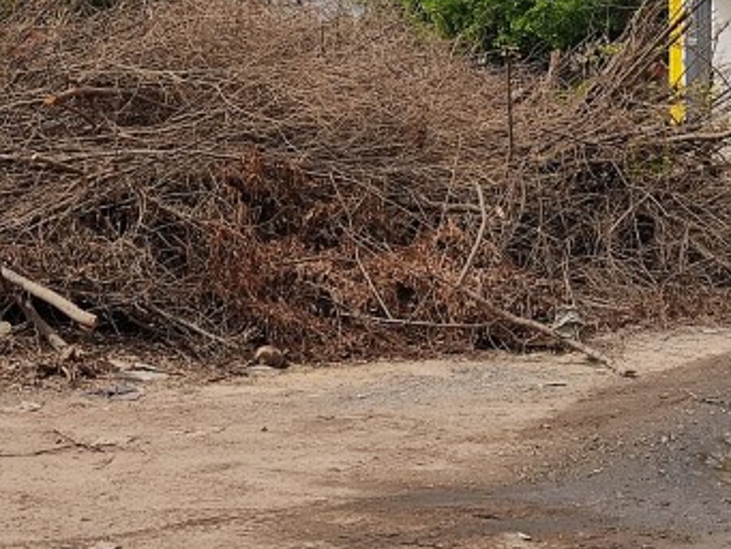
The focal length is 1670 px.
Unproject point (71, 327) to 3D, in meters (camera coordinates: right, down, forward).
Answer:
(-1.81, 0.32, 10.36)

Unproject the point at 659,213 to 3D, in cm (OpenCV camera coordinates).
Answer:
(217, -45, 1232)

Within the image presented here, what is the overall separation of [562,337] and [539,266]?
1110 millimetres

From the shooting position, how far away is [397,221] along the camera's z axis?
1126 centimetres

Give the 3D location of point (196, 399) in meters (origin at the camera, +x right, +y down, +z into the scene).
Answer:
(-0.94, 0.69, 9.34)

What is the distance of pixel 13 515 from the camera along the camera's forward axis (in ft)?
22.6

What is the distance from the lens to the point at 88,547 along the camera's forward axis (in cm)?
639

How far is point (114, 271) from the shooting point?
408 inches

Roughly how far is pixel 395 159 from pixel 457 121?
953 millimetres

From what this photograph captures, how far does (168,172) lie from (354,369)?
184cm

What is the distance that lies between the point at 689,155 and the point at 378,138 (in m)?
2.68

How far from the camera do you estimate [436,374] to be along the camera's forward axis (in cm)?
997

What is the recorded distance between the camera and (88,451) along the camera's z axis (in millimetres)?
8080

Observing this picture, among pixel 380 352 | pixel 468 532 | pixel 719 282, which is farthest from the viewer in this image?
pixel 719 282

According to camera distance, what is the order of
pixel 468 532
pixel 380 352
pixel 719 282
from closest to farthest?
pixel 468 532, pixel 380 352, pixel 719 282

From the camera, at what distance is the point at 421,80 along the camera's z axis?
12468 mm

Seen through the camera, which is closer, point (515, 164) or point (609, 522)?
point (609, 522)

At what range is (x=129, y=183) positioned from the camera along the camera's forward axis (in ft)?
35.1

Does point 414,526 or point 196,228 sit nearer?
point 414,526

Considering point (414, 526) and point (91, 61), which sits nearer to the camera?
point (414, 526)

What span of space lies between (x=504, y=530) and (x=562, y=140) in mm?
5907

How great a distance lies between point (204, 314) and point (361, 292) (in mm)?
991

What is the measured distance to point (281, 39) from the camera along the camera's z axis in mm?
12424
